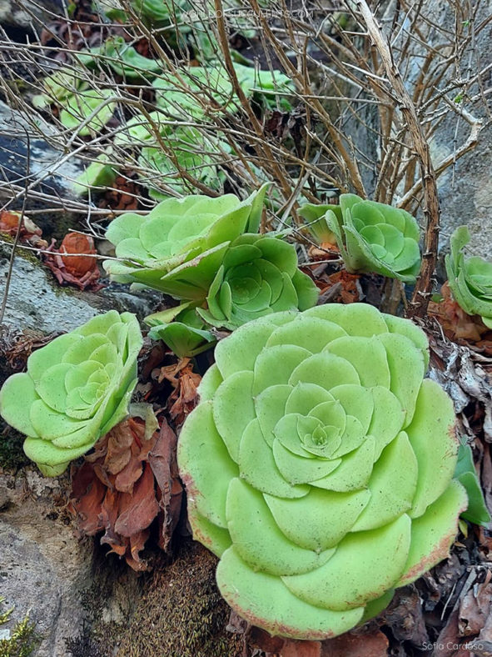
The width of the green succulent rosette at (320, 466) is 20.6 cm.
